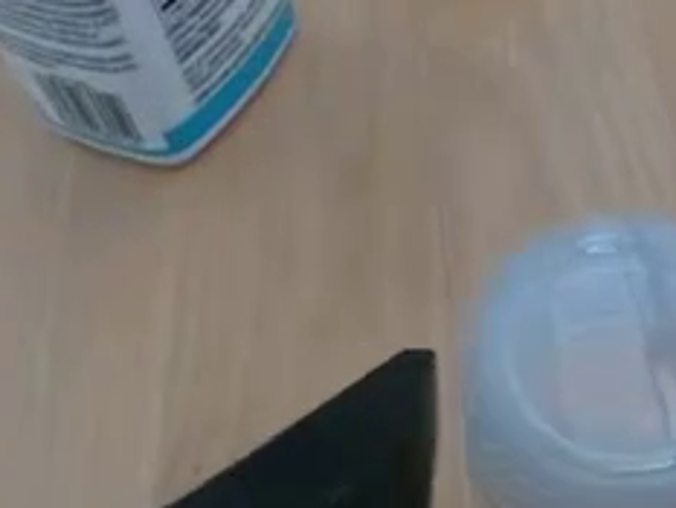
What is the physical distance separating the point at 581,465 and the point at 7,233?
135 mm

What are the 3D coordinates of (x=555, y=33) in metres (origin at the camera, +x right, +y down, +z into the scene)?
(0.046, -0.047, 0.195)

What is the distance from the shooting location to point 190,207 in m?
0.185

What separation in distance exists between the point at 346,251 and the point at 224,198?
28 mm

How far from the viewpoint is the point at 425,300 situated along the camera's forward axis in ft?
0.538

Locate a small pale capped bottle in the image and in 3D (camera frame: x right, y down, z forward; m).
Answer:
[622,431], at (0.027, 0.017, 0.087)

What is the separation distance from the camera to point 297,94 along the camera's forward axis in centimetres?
19.8

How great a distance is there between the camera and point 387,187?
0.179 meters

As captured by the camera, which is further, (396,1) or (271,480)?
(396,1)

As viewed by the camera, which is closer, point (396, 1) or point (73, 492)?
point (73, 492)

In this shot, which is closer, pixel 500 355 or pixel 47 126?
pixel 500 355

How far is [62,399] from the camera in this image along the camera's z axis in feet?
0.548

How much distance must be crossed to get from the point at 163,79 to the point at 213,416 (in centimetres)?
6.0

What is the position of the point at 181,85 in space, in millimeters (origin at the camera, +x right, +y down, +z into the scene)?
(-27, -31, 178)

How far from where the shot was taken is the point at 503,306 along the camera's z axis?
94mm

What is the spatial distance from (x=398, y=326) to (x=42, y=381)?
0.196ft

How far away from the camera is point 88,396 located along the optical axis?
0.546 feet

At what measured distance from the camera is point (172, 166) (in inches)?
7.58
